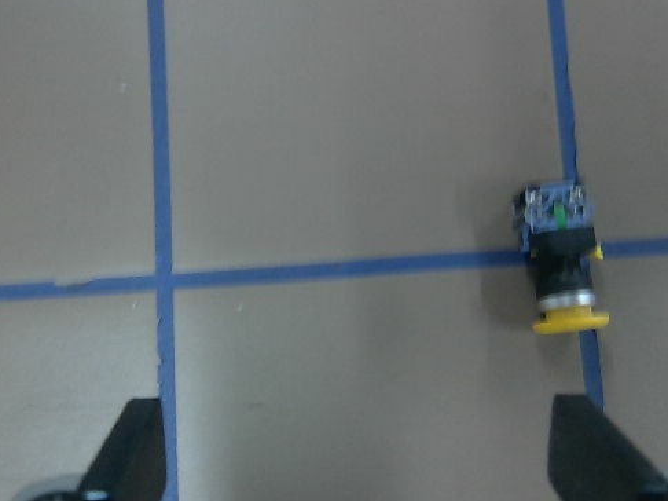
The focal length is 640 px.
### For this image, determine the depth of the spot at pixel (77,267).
14.2 inches

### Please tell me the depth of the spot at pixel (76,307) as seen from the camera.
14.1 inches

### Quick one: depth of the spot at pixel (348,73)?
14.8 inches

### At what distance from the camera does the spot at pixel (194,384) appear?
14.0 inches

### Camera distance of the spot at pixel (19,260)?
14.2 inches

